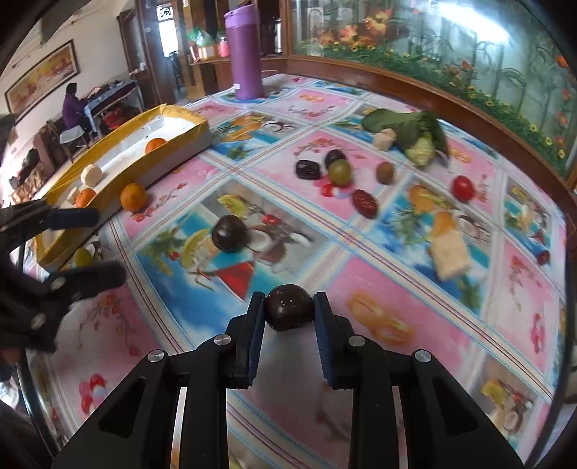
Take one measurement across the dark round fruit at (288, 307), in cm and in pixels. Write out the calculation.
Real size ~ 2.4 cm
Edge pixels: (283, 284), (293, 328)
Size in the image = sqrt((293 - 283)**2 + (328 - 284)**2) = 45 px
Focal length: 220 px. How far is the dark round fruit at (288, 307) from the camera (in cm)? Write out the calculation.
Depth = focal length * real size / size in the image = 220 * 2.4 / 45 = 11.7 cm
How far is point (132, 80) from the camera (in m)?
2.163
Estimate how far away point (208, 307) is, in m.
0.144
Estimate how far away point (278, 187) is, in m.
0.214
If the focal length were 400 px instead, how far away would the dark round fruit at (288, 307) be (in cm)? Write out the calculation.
Depth = focal length * real size / size in the image = 400 * 2.4 / 45 = 21.3 cm
